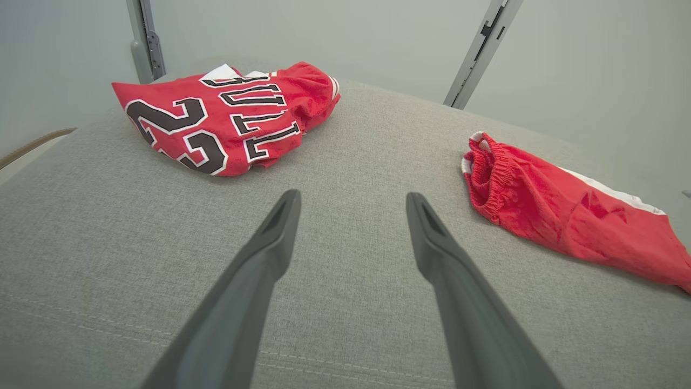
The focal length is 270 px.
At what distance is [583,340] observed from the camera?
221 mm

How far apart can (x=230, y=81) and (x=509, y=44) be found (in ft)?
2.73

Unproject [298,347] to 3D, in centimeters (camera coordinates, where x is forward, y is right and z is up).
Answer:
(18.8, -3.2, -11.6)

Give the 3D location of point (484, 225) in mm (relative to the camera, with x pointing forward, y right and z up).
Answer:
(277, 149, -42)

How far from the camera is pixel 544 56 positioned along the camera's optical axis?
29.88 inches

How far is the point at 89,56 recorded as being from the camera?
574 millimetres

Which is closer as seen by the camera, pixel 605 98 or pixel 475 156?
pixel 475 156

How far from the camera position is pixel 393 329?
0.20 m

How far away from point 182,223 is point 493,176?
295mm

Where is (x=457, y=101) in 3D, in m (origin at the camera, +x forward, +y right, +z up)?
(0.882, 0.383, 0.284)

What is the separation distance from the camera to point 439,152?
0.35 meters

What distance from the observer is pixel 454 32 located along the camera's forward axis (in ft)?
2.48

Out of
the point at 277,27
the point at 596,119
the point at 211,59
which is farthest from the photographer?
the point at 596,119

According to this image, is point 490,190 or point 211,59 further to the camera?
point 211,59

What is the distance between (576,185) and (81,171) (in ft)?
1.63

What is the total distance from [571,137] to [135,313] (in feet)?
4.02

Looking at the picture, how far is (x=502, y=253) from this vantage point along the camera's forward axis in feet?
0.85

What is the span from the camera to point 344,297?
0.21 m

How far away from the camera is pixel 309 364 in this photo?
0.611ft

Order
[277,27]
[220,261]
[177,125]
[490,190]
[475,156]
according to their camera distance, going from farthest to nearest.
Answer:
[277,27] → [475,156] → [490,190] → [177,125] → [220,261]

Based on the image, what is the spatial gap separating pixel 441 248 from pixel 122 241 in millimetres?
232

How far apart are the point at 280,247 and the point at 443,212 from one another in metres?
0.23

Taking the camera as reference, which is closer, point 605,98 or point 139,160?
point 139,160
